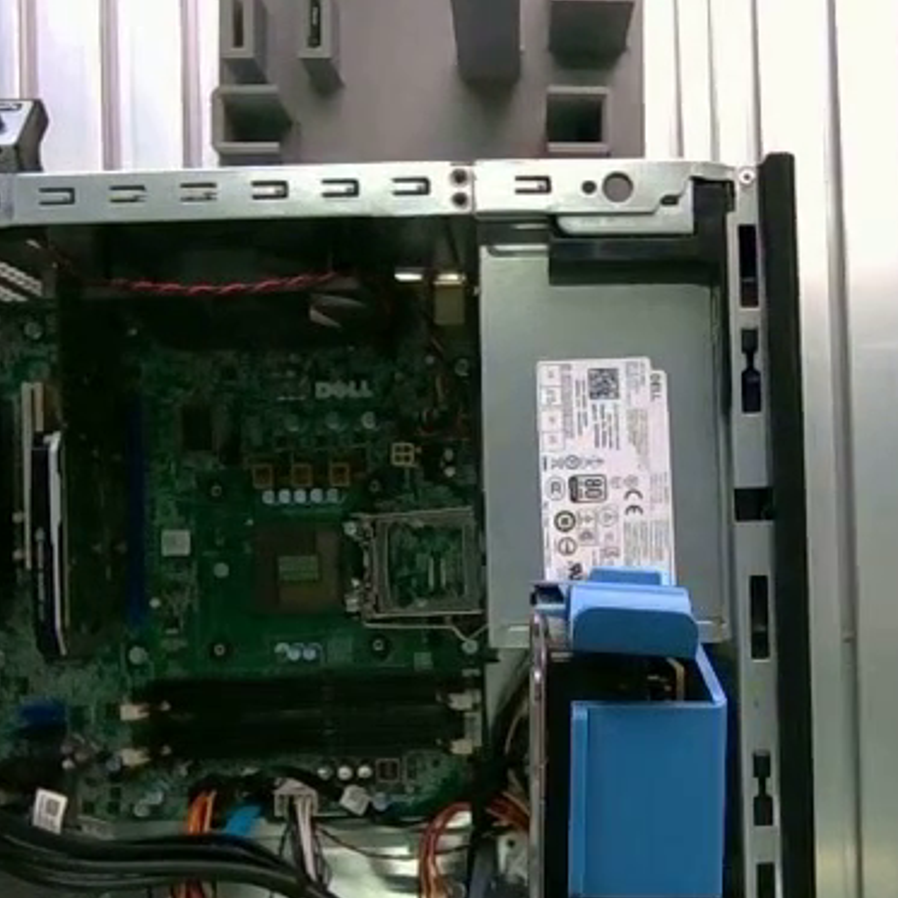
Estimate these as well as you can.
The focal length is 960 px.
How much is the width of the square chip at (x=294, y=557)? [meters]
0.040 meters

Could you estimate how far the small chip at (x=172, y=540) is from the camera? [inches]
17.6 inches

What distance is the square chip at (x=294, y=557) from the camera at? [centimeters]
44.6 centimeters

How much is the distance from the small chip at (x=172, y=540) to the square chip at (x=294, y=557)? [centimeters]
5.9 centimeters

